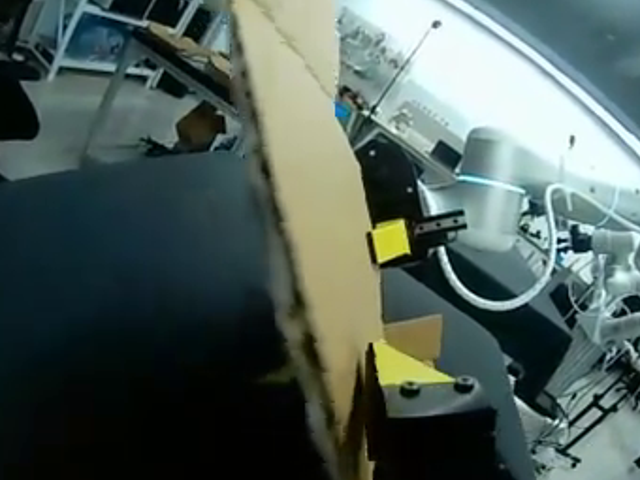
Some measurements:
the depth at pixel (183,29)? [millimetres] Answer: 2946 mm.
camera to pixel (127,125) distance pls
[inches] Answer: 92.6 in.
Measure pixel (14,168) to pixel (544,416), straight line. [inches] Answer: 103.5 in.
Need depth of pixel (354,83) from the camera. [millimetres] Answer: 4526 mm.
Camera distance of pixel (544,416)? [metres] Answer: 1.473 m.
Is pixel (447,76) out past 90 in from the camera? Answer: Yes.
